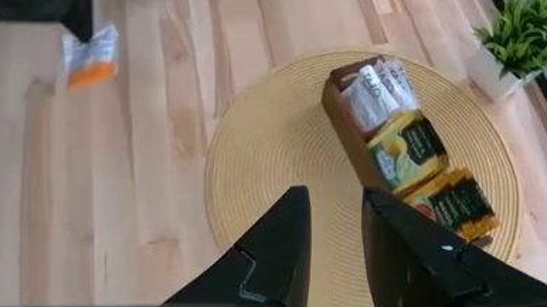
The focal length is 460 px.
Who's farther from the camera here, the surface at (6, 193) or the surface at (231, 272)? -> the surface at (6, 193)
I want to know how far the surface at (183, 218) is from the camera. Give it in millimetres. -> approx. 517 mm
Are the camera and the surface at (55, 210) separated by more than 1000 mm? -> no
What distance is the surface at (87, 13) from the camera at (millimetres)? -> approx. 490 mm
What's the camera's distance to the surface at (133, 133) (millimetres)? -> approx. 561 mm
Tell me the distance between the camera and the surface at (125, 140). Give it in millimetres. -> approx. 558 mm
